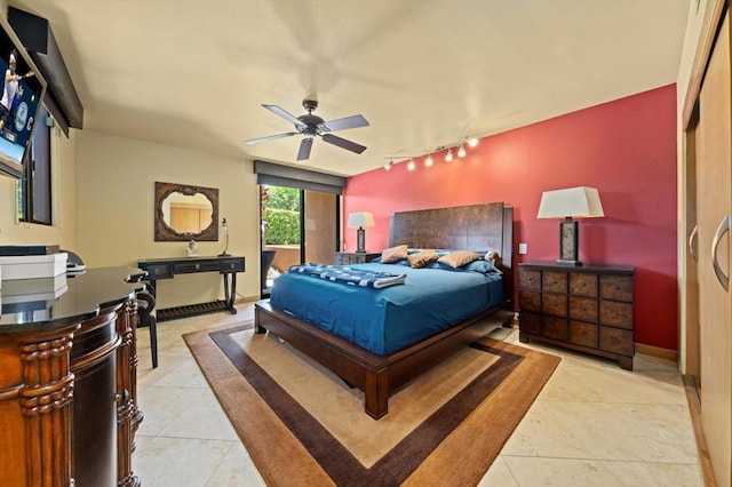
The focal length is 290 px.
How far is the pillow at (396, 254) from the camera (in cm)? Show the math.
Endpoints: (380, 258), (408, 251)
True size ≈ 41.0 cm
Apparent size = sqrt((408 - 380)^2 + (258 - 251)^2) = 29 px
Distance from the camera = focal length * true size / apparent size = 290 * 41.0 / 29 = 410.0 cm
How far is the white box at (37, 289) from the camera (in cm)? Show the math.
Endpoints: (0, 292), (67, 285)
True size ≈ 26.7 cm
Apparent size = sqrt((67 - 0)^2 + (292 - 285)^2) = 67 px
Distance from the camera = focal length * true size / apparent size = 290 * 26.7 / 67 = 115.6 cm
